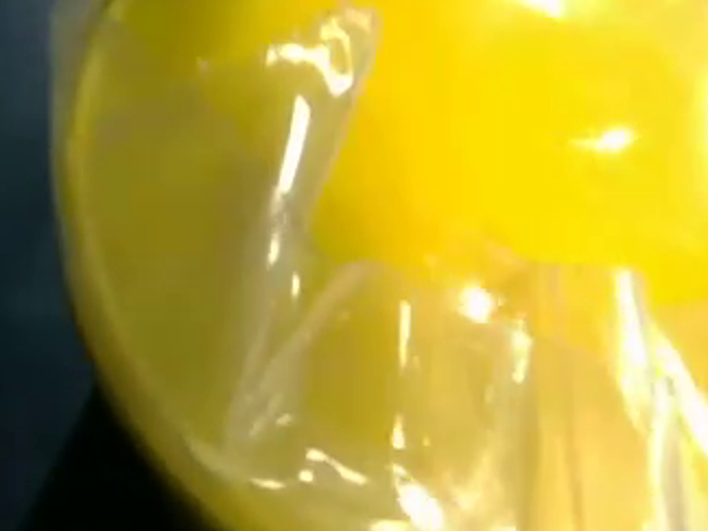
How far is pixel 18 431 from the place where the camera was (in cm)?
22.8

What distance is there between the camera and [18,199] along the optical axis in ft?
0.877

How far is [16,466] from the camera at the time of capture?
0.730 feet

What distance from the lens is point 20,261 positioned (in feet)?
0.837

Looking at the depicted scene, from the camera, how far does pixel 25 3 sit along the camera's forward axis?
1.049 ft

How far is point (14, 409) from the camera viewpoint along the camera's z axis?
0.230 m

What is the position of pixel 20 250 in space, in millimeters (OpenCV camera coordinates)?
(-125, -6, 257)

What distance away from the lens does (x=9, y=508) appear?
21.6 cm

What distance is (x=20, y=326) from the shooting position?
0.244m

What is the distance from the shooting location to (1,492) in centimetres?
21.7
